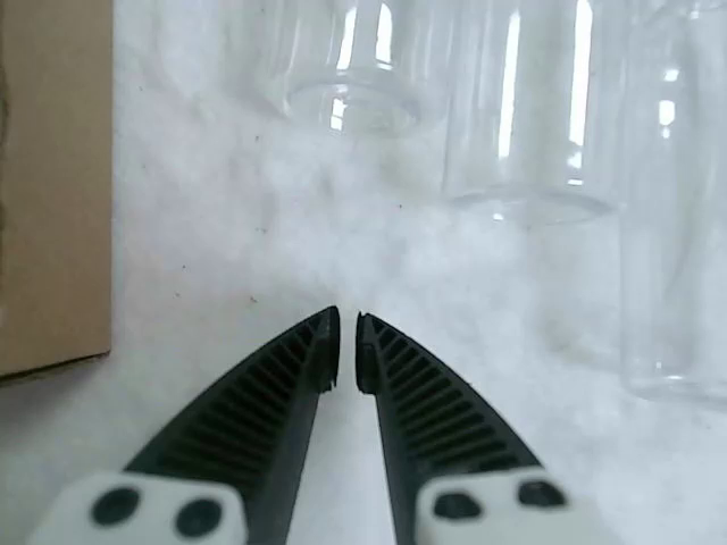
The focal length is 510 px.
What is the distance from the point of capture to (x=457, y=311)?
172 mm

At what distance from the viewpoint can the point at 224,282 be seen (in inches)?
6.49

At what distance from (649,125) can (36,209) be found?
7.64 inches

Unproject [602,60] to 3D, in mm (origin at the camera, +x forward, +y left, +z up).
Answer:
(182, -81, 75)

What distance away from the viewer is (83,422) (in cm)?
15.6

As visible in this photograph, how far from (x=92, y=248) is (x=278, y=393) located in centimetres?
7.9

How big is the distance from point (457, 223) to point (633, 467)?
10.3 centimetres

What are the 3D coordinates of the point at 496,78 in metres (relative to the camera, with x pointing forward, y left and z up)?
(0.176, -0.042, 0.067)

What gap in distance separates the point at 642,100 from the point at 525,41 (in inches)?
1.93

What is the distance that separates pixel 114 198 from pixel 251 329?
0.191 feet

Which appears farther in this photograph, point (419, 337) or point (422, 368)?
point (419, 337)

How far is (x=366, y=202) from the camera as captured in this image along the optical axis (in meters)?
0.17

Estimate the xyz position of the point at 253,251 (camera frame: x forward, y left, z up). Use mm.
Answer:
(167, 39, 7)

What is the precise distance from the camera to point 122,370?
0.16 m

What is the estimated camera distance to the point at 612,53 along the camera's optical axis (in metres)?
0.18

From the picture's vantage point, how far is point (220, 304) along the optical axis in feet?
0.54

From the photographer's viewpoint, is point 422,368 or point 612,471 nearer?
point 422,368

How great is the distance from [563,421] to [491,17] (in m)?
0.14

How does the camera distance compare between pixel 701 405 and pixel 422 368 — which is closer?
pixel 422 368

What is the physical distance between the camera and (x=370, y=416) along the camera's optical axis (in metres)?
0.17

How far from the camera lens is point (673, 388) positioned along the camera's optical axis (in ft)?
0.59
